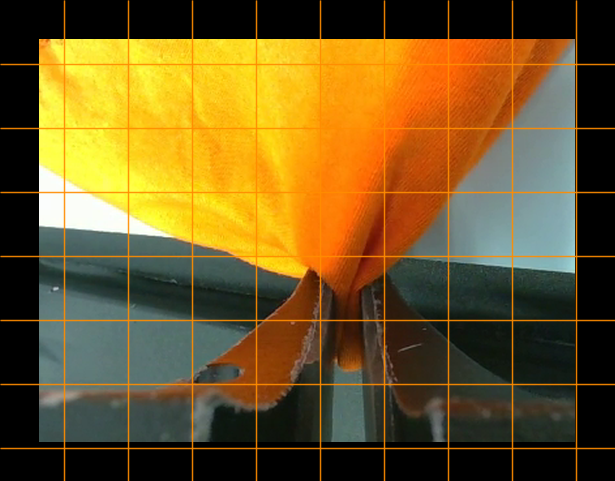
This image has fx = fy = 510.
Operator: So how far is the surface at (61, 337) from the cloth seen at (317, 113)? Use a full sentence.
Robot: Taking depth into account, the surface at (61, 337) and the cloth seen at (317, 113) are 24.2 centimetres apart.
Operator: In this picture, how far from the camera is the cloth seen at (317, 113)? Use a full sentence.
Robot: The depth at the cloth seen at (317, 113) is 12.7 centimetres.
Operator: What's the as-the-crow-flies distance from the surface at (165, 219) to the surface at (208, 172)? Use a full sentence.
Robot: The surface at (165, 219) and the surface at (208, 172) sit about 3.0 centimetres from each other.
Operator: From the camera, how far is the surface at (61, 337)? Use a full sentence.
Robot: Along the camera's viewing axis, the surface at (61, 337) is 29.9 centimetres out.
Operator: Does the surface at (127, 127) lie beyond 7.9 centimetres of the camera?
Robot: Yes
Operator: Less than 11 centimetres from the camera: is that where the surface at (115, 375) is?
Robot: No
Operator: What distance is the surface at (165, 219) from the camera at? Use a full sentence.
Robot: The surface at (165, 219) appears at a camera distance of 17.7 centimetres.
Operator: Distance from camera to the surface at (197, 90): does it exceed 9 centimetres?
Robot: Yes
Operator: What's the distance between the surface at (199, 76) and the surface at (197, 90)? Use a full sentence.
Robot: distance from the surface at (199, 76) to the surface at (197, 90) is roughly 0.4 centimetres
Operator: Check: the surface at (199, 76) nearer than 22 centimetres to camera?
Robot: Yes
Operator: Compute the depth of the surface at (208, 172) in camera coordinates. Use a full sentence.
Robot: The depth of the surface at (208, 172) is 15.8 centimetres.
